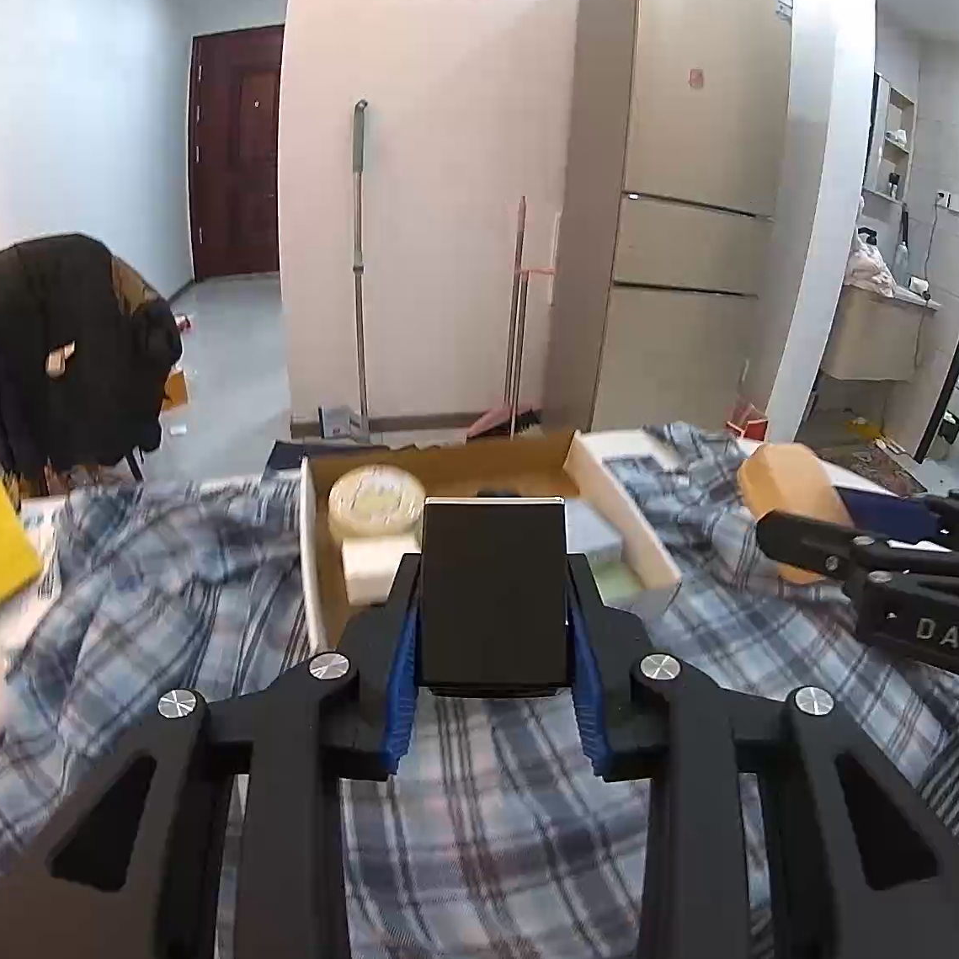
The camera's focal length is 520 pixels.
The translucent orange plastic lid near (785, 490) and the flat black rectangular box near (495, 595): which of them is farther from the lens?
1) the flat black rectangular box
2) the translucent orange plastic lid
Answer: 2) the translucent orange plastic lid
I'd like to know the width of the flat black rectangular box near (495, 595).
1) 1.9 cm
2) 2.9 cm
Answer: 2) 2.9 cm
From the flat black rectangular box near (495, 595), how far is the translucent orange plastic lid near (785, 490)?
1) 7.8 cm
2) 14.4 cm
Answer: 2) 14.4 cm
